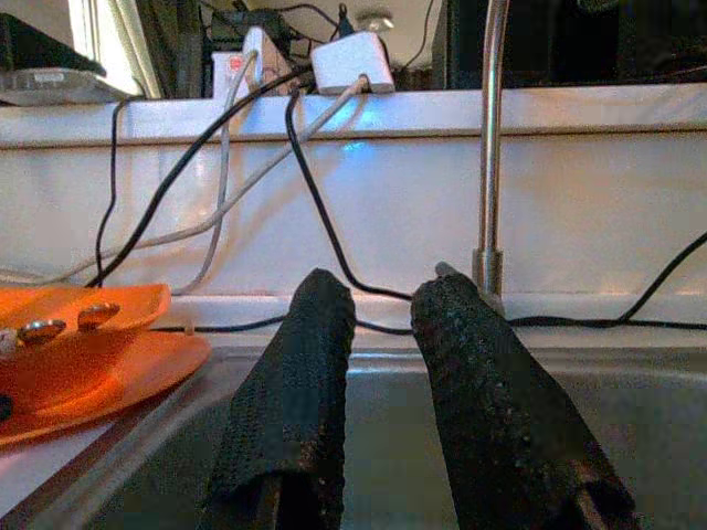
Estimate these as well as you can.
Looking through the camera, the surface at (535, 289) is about 45.6 centimeters away.
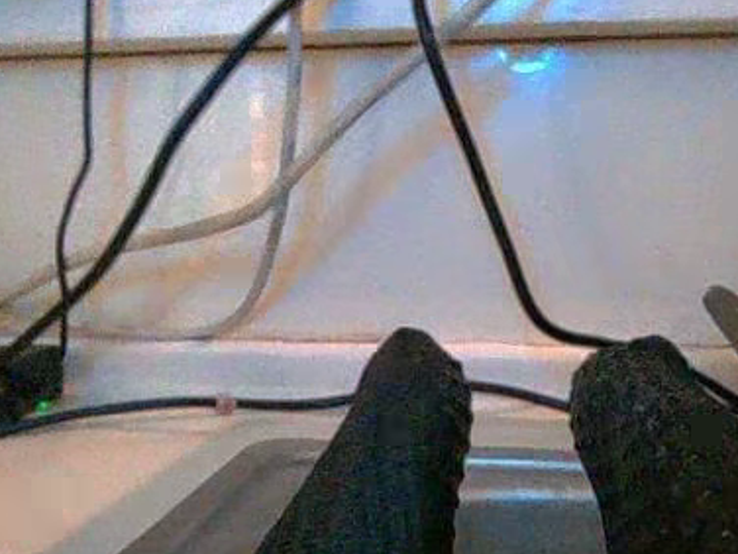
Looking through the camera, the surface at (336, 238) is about 43.6 centimeters away.
